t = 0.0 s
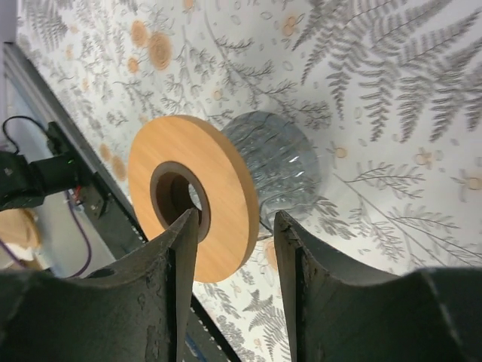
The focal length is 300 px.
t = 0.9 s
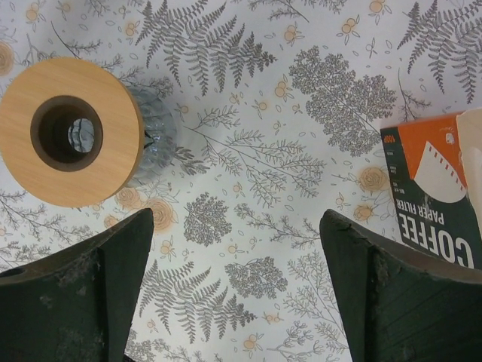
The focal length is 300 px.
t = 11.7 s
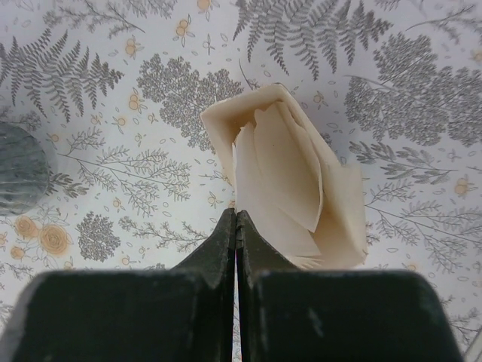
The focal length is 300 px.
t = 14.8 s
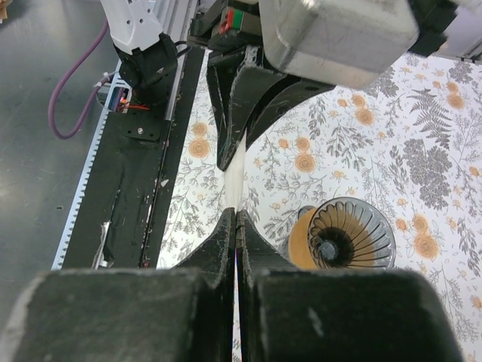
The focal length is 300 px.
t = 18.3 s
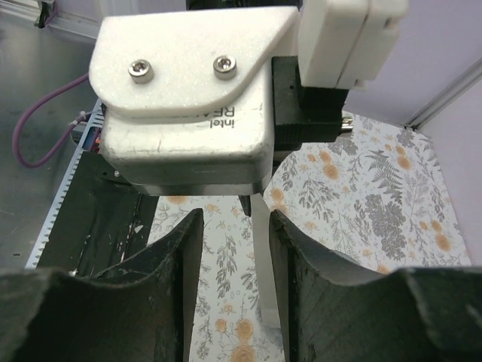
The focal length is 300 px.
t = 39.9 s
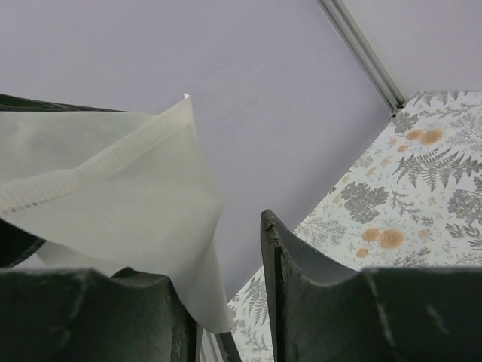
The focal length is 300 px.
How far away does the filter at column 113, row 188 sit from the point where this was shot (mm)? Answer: 98
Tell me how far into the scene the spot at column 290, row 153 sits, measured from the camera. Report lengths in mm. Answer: 720
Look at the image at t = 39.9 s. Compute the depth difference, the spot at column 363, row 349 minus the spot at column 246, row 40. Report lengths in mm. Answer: -585
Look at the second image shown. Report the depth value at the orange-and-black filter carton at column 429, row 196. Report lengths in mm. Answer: 256
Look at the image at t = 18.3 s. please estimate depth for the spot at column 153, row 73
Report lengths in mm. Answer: 69
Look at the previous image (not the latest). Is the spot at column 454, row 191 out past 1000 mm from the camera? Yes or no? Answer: No.
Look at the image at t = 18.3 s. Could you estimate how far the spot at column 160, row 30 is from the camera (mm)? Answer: 74
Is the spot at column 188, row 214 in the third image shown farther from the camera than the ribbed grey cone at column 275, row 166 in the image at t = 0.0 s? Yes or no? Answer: Yes.
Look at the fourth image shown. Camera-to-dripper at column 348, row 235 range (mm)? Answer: 404
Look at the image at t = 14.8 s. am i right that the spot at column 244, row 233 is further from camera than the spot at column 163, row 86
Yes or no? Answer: No.
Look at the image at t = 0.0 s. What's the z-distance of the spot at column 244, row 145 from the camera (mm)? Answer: 289
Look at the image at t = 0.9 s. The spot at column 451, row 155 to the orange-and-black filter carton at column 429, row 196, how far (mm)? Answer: 56
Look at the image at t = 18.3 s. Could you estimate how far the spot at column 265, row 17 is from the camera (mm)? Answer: 74
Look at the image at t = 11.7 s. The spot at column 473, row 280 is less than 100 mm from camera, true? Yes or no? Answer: No.
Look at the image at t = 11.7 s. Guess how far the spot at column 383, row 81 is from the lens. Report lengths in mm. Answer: 298
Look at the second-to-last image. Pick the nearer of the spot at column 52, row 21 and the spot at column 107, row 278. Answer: spot at column 107, row 278
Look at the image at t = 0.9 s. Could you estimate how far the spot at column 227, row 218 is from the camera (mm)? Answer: 345
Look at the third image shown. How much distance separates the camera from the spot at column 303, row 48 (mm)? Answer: 303
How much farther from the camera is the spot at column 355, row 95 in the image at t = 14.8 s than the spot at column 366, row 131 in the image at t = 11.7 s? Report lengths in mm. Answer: 332
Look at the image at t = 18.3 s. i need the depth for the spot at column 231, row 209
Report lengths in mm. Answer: 559
